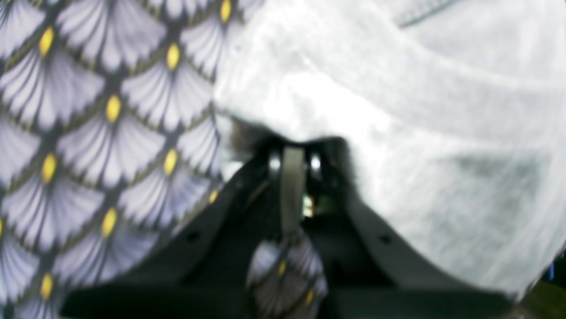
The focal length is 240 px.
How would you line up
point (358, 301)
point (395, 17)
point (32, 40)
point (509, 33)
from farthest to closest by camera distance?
point (509, 33), point (395, 17), point (32, 40), point (358, 301)

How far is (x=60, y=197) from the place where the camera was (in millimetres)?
79

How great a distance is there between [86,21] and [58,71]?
0.018 metres

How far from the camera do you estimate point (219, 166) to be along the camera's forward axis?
0.095m

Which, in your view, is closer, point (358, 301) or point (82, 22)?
point (358, 301)

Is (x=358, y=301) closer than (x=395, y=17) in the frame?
Yes

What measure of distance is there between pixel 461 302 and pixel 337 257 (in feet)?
0.124

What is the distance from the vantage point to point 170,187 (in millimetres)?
91

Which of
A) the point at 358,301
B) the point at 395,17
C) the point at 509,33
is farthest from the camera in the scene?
the point at 509,33

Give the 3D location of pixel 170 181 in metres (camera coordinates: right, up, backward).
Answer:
(-0.045, -0.008, -0.091)

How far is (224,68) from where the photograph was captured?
90mm

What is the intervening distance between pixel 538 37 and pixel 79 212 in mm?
278

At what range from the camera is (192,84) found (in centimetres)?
8.8

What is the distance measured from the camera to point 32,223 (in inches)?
3.05

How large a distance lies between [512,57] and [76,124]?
0.236m

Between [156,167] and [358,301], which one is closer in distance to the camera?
[358,301]

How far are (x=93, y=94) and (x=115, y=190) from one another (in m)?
0.033

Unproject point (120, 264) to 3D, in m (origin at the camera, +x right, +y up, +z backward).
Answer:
(-0.063, -0.038, -0.089)

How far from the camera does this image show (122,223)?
88 millimetres

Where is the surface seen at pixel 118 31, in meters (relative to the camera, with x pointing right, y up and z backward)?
(-0.055, 0.042, -0.077)

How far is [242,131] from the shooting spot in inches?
3.68

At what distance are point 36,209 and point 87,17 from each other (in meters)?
0.064

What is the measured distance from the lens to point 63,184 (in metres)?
0.079
